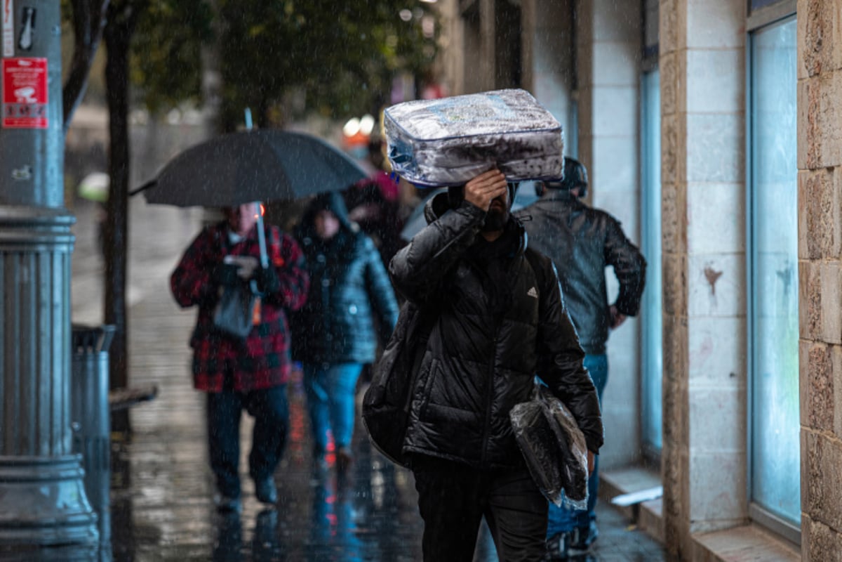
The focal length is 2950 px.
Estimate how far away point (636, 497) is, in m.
16.391
